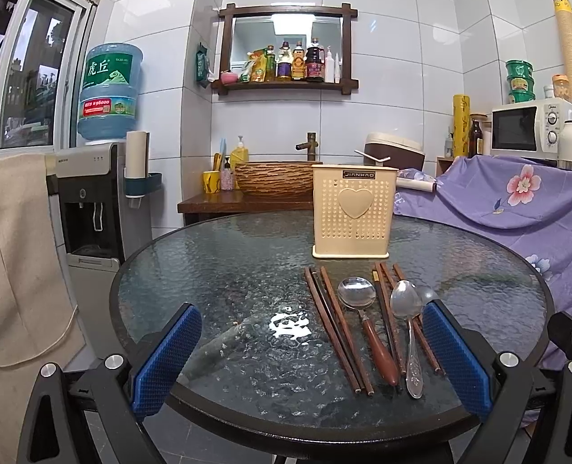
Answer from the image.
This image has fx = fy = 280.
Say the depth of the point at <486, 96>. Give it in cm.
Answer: 105.3 centimetres
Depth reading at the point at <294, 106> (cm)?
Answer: 136.3 centimetres
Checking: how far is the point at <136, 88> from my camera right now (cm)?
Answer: 90.2 centimetres
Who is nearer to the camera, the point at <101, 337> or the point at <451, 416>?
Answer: the point at <451, 416>
